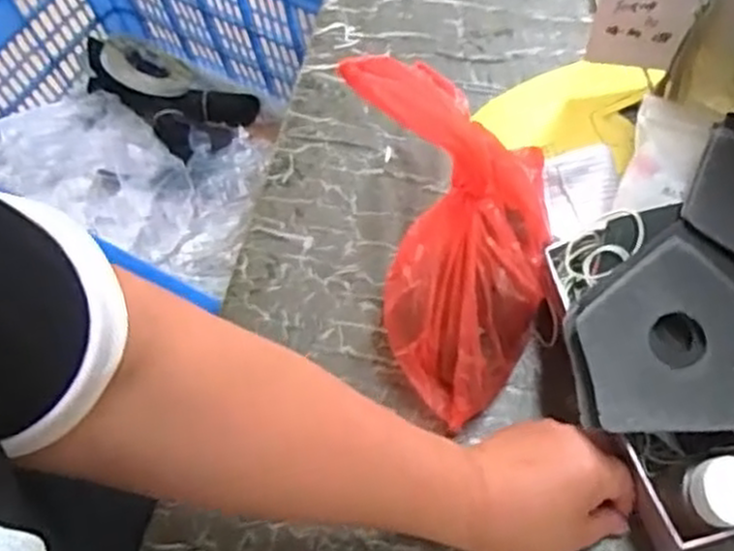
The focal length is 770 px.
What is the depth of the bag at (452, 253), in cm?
47.3
